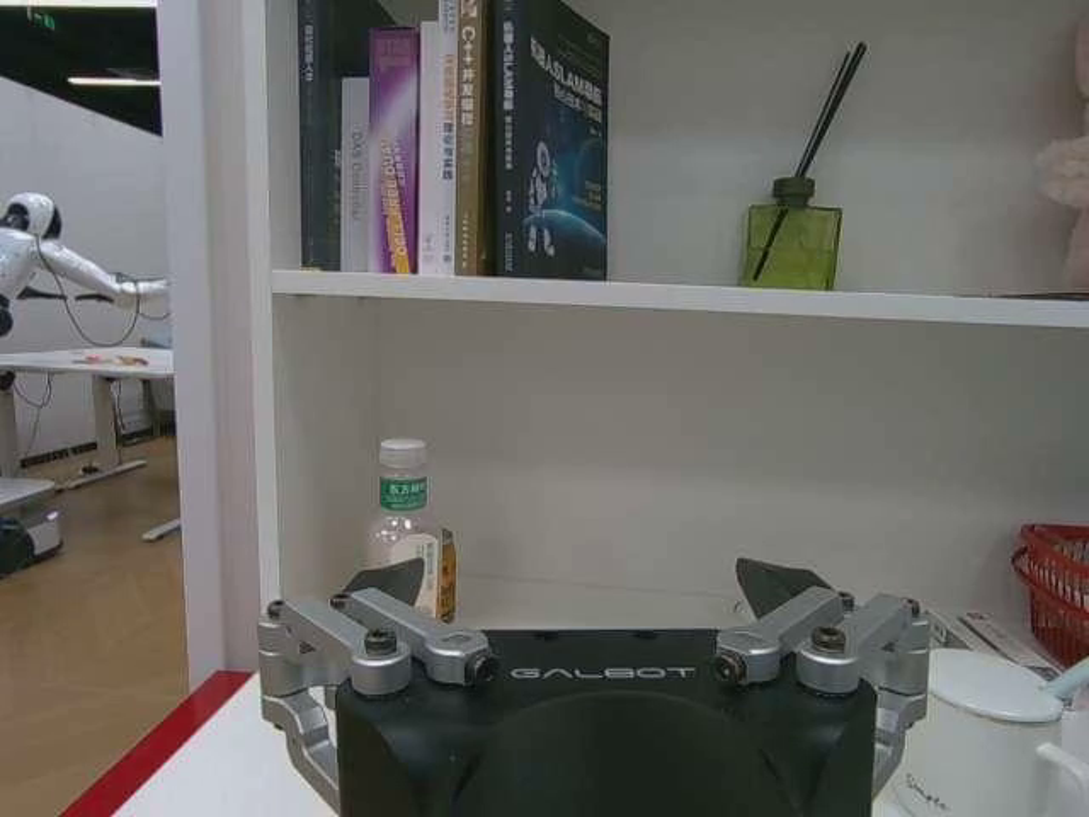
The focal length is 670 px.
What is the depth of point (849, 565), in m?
0.75
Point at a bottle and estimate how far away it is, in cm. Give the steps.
Location: (792, 237)
Endpoints: (747, 229), (840, 238)
Size in pixels = sqrt((840 - 747)**2 + (238 - 229)**2) = 93 px
Actual size ~ 9.1 cm
Depth = focal length * actual size / size in pixels = 670 * 9.1 / 93 = 65.6 cm
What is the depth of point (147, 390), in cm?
495.0
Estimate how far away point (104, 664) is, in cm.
194.0
